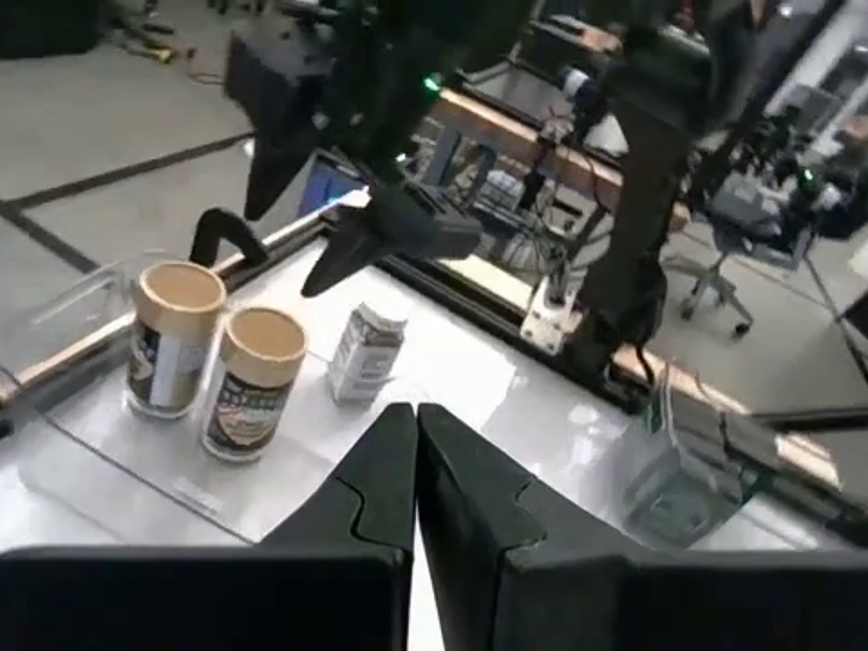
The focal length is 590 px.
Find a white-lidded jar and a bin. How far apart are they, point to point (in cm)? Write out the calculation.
White-lidded jar: pixel (367, 349), depth ≈ 51.0 cm
Bin: pixel (53, 416), depth ≈ 43.2 cm
Difference across the image ≈ 23.9 cm
Depth difference = 51.0 − 43.2 = 7.8 cm
Total distance = √(difference across the image² + depth difference²) = √(23.9² + 7.8²) = 25.1 cm
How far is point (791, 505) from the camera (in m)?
0.666
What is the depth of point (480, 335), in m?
0.724
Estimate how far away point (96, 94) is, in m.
3.019
